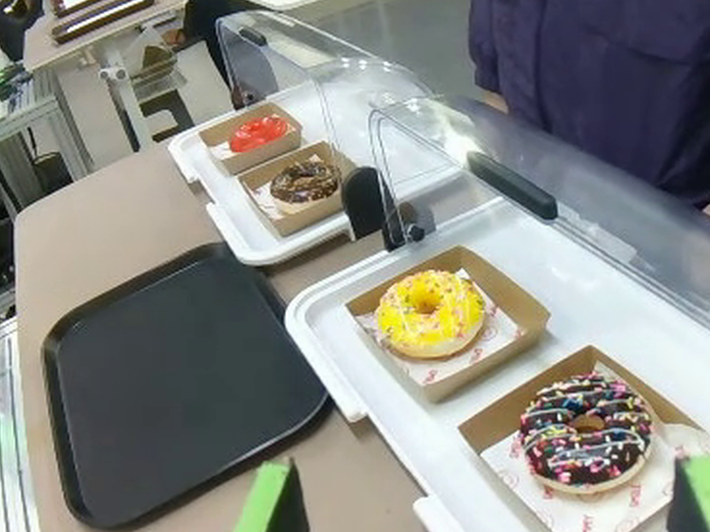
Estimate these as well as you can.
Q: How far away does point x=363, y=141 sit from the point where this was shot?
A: It's about 783 mm away.
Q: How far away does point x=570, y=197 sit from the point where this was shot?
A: It's about 438 mm away.
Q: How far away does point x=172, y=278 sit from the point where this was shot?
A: It's about 803 mm away.
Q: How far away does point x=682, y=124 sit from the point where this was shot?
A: It's about 592 mm away.
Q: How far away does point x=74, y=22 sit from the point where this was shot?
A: It's about 2247 mm away.
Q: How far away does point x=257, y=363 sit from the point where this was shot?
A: It's about 645 mm away.
